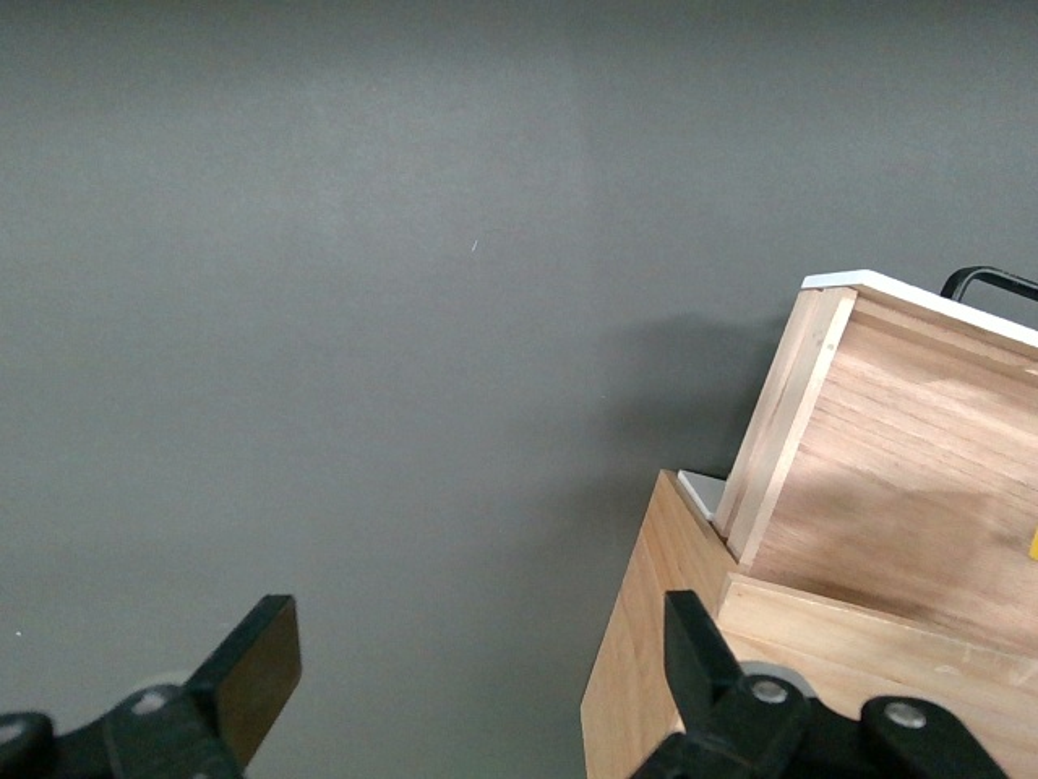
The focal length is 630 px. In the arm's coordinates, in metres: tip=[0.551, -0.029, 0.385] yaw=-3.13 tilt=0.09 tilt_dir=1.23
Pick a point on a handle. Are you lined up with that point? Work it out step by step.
Handle: at (982, 275)
Where the gripper would land: (526, 390)
Offset right in the picture ≈ 0.292 m
Offset up in the picture ≈ 0.091 m
Picture right, in the arm's axes = (cos(yaw), sin(yaw)) = (cos(-3.13), sin(-3.13)) = (-1.000, -0.012)
Picture up, in the arm's axes = (-sin(yaw), cos(yaw)) = (0.012, -1.000)
Move = offset right * picture right + offset up * picture up = 0.292 * (-1.000, -0.012) + 0.091 * (0.012, -1.000) = (-0.291, -0.095) m
Target = tip + move = (0.551, -0.029) + (-0.291, -0.095) = (0.260, -0.124) m
Length of the move = sqrt((-0.291)^2 + (-0.095)^2) = 0.306 m
Lined up (within 0.02 m)? 0.306 >= 0.02, so no
